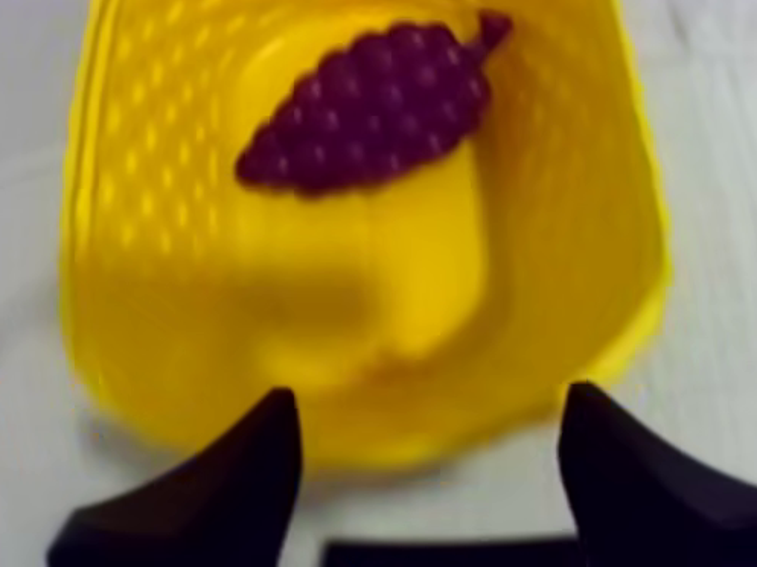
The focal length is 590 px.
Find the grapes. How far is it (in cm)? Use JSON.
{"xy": [370, 107], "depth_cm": 22.9}
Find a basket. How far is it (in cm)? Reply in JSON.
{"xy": [597, 223], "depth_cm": 19.3}
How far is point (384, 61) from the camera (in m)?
0.229
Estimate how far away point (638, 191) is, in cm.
16.9
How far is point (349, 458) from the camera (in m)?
0.163
